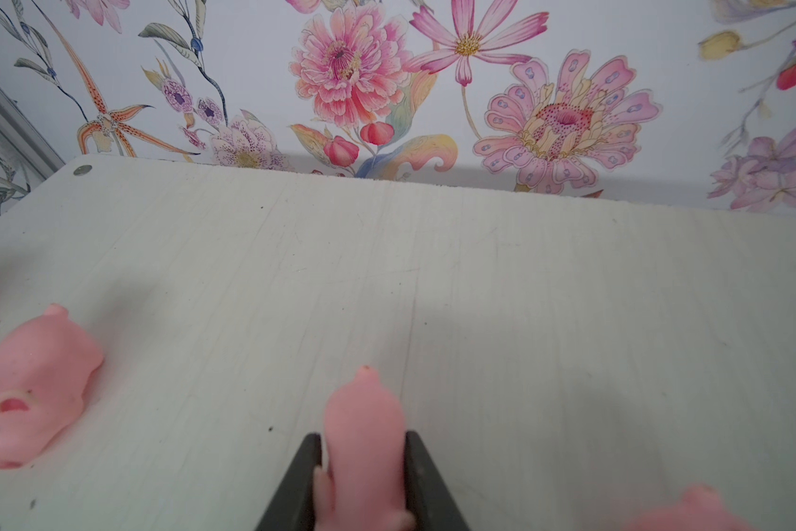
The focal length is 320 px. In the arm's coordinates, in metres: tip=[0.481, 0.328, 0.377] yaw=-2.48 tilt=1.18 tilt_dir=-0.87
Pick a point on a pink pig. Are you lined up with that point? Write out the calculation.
Pink pig: pixel (22, 400)
Where the gripper would land, going straight down: (361, 452)
Offset right in the picture ≈ -0.107 m
Offset up in the picture ≈ 0.012 m
Picture right, in the arm's axes = (cos(yaw), sin(yaw)) = (cos(-2.48), sin(-2.48)) = (-0.789, -0.614)
Picture up, in the arm's axes = (-sin(yaw), cos(yaw)) = (0.614, -0.789)
Move = offset right × picture right + offset up × picture up = -0.107 × (-0.789, -0.614) + 0.012 × (0.614, -0.789) = (0.092, 0.056) m
New position = tip + move = (0.481, 0.328) + (0.092, 0.056) = (0.573, 0.384) m
Length of the move = √(0.092² + 0.056²) = 0.108 m
Lined up (within 0.02 m)? 0.108 ≥ 0.02, so no
